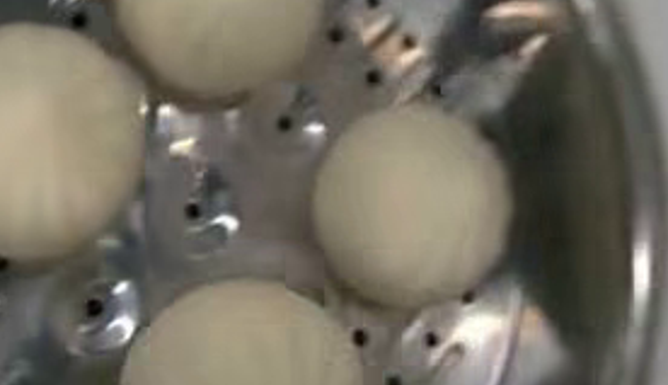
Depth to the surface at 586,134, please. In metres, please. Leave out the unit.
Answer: 0.301
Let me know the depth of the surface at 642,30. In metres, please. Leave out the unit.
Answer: 0.598
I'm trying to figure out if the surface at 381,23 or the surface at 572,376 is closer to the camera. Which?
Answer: surface at 572,376
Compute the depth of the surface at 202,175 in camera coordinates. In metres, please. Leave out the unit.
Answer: 0.297
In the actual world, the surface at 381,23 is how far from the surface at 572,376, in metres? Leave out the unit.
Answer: 0.157
